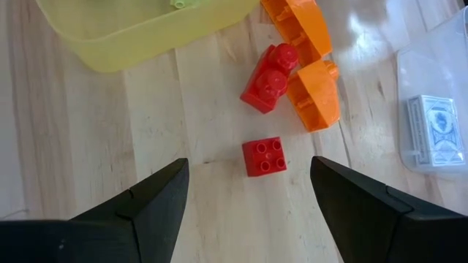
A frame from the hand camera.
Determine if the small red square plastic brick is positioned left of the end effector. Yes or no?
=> no
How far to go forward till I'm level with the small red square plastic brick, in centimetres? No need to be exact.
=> roughly 10 cm
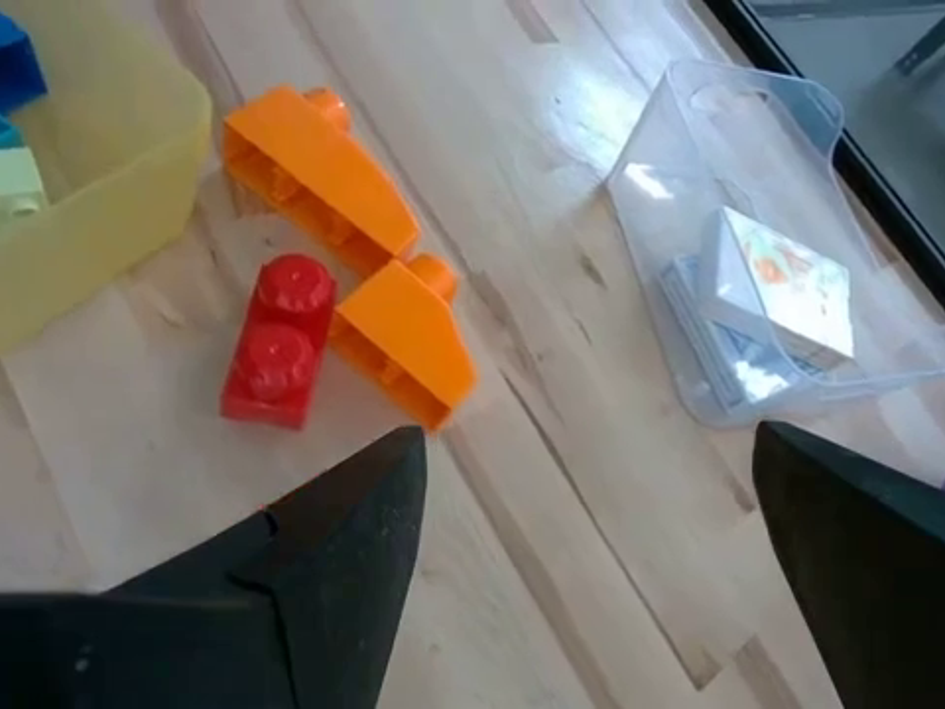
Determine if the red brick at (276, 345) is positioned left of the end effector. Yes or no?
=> yes
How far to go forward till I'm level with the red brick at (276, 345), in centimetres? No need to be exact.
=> roughly 12 cm
